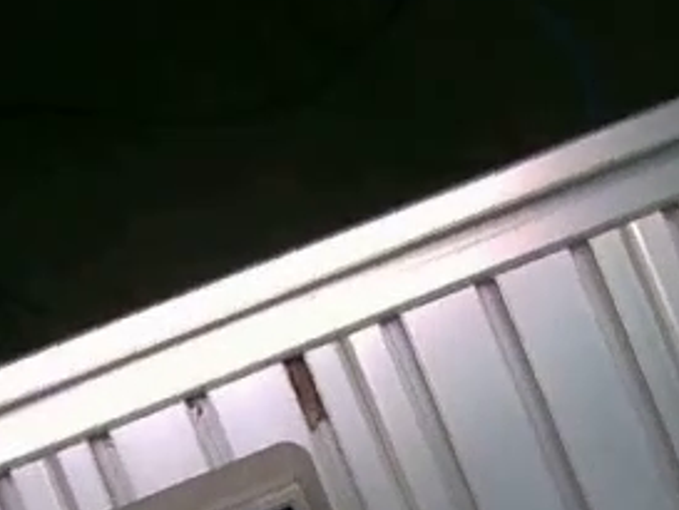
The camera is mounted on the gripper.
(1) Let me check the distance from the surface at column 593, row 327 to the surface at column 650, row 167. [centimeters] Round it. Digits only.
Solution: 7
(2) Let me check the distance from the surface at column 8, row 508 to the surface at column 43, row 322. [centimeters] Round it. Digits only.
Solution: 86
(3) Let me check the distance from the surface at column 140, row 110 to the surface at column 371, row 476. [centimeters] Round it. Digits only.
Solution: 94
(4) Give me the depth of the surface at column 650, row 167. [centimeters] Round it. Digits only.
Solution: 40
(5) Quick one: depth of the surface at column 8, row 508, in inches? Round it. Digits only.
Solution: 14
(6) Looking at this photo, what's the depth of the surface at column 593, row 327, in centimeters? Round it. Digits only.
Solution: 39
